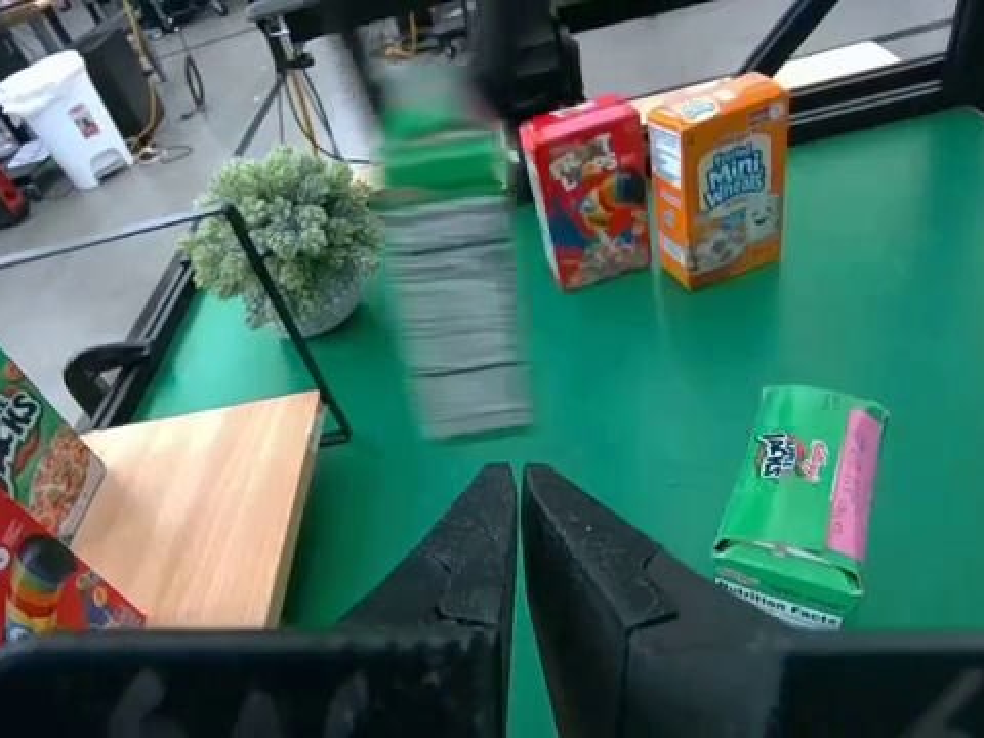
If the orange box at pixel x=718, y=126 gets towed away from the middle of the image, which side goes first, left or right? -> right
After spinning the image half a turn, is the orange box at pixel x=718, y=126 on the right-hand side? -> no
